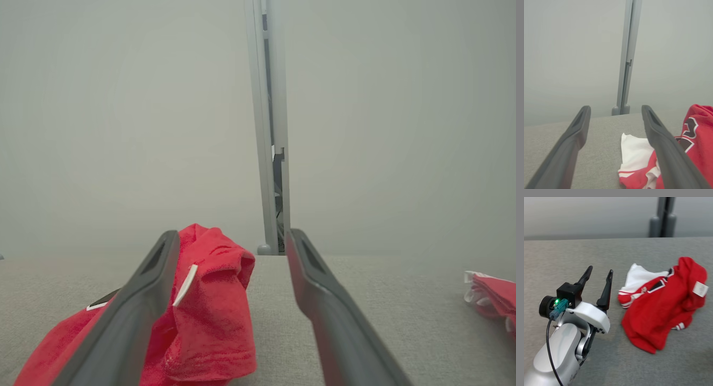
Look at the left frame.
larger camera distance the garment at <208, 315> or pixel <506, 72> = Pixel <506, 72>
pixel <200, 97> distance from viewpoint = 0.618 m
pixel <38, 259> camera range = 0.490 m
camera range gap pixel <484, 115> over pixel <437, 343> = 0.328 m
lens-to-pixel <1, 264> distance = 0.484 m
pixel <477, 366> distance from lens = 0.236 m
